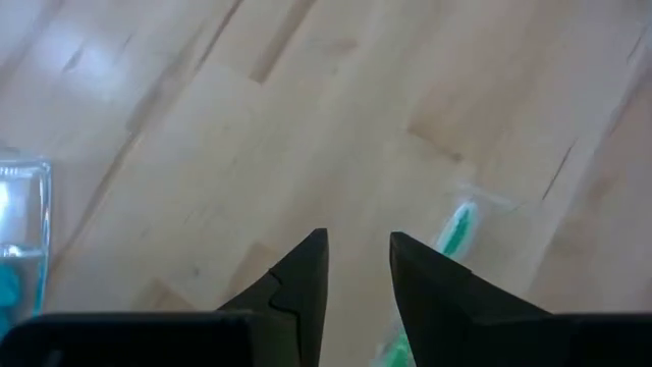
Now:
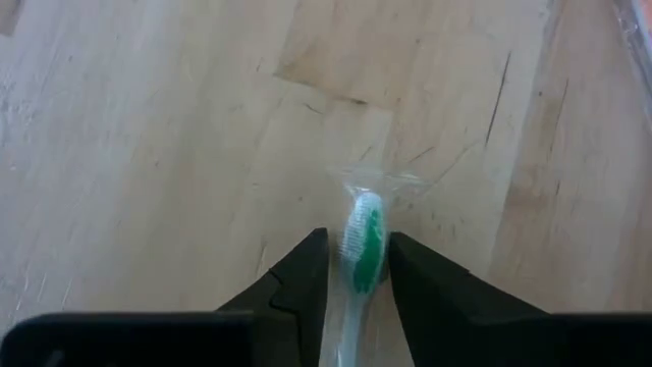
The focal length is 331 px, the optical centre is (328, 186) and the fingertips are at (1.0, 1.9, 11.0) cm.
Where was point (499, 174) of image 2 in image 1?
[548, 224]
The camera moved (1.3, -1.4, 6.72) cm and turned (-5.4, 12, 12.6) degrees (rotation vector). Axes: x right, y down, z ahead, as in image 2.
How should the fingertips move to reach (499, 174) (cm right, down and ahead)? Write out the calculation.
Match in image 1: (548, 224)
Lens distortion: small
Corrected for the turn = (548, 224) rotated by (5.4, -12, -12.6) degrees = (459, 154)
Disparity in x = 459 - 499 = -40 px
Pixels from centre = 459 - 328 = 131 px
Depth = (focal length * move right - pixels from centre * move ahead) / disparity = (331 * 1.3 - 131 * 6.72) / (-40) = (430.3 - 880.32) / (-40) = -450.02 / (-40) = 11.3 cm
Right of the camera = (x - centre x) * depth / focal length = (499 - 328) * 11.3 / 331 = 5.8 cm
Down from the camera = (y - centre y) * depth / focal length = (174 - 186) * 11.3 / 331 = -0.4 cm
From the fingertips = (right, down, depth) - fingertips = (5.8, -0.4, 11.3) - (1.0, 1.9, 11.0) = (4.8, -2.3, 0.3) cm
Would closing now pinch that exact spot? no
